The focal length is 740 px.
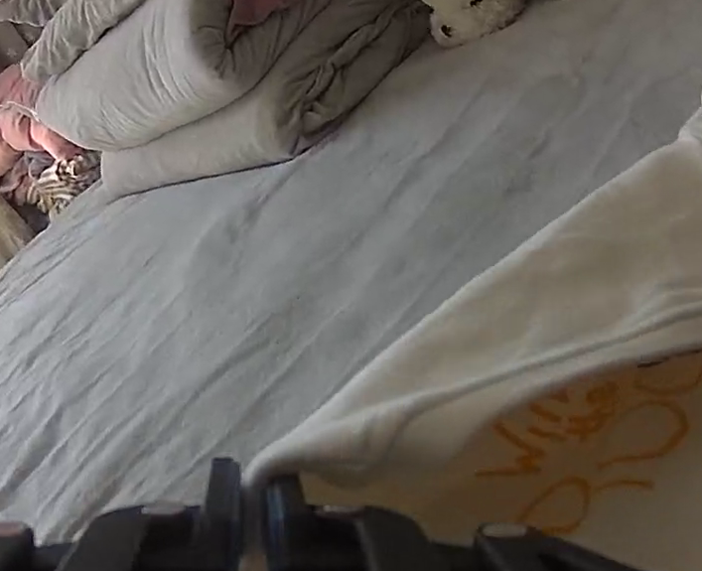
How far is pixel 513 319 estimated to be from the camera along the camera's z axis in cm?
21.8

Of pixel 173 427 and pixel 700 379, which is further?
pixel 173 427

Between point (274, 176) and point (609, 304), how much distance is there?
23.28 inches

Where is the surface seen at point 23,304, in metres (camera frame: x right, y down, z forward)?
(-0.490, 0.028, 1.039)

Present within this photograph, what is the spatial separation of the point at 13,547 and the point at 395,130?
0.63 m

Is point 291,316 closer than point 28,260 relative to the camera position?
Yes

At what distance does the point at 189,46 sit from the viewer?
772mm

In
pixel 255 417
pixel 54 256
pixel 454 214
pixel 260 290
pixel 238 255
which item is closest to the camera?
pixel 255 417

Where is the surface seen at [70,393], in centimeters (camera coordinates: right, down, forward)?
(-25.0, 9.8, 63.0)

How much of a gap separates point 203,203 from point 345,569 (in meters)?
0.83

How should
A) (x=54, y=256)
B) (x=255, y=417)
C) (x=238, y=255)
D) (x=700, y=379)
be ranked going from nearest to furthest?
(x=700, y=379) < (x=255, y=417) < (x=238, y=255) < (x=54, y=256)

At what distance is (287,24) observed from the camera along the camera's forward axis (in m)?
0.81

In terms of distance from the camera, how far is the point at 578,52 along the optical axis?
0.59 m

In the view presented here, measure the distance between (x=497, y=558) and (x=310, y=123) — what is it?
757 millimetres

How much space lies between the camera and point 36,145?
73.43 inches

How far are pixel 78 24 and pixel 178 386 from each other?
2.401 feet

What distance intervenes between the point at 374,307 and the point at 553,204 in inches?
4.99

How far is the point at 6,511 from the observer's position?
51.0cm

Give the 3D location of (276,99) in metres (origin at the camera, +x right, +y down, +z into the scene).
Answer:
(-0.080, -0.206, 0.804)

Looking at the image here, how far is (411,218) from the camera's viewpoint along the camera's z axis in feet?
1.73

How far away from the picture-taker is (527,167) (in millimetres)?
492

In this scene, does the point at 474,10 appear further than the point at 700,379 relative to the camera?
Yes

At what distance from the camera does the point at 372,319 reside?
1.471 feet
